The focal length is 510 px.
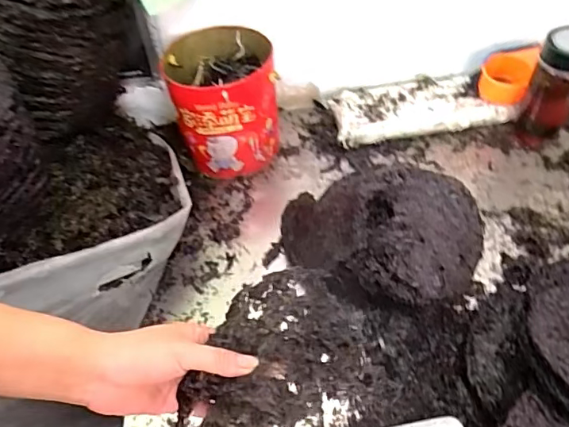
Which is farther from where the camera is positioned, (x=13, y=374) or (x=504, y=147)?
(x=504, y=147)

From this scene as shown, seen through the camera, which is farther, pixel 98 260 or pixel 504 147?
pixel 504 147

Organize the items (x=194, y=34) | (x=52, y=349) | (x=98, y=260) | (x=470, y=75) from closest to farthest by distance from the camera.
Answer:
(x=52, y=349), (x=98, y=260), (x=194, y=34), (x=470, y=75)

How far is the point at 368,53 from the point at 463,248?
440 millimetres

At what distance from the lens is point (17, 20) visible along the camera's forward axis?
60.9cm

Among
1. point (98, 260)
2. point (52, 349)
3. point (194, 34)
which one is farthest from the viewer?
point (194, 34)

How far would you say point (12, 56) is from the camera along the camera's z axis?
2.118ft

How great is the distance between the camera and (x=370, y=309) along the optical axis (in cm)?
67.9

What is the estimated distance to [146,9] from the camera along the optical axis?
2.404ft

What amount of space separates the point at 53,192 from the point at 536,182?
0.724 m

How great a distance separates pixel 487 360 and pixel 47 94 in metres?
0.660

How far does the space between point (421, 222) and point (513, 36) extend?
1.370 ft

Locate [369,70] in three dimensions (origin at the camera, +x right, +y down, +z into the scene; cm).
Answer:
(16.2, -27.3, 97.1)

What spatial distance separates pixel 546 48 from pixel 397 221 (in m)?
0.365

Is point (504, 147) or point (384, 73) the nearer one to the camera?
point (504, 147)

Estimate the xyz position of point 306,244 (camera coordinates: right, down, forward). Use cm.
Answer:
(3.1, 4.2, 70.0)

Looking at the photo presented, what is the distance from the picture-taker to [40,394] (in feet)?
1.155

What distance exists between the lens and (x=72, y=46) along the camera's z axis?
655mm

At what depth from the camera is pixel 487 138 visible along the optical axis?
89.3 cm

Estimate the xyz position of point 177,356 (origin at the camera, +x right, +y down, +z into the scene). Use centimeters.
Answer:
(-7.7, 10.3, 36.2)

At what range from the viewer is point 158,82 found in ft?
2.854

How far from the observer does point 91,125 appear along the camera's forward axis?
751mm

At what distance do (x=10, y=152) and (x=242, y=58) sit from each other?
41.4 cm
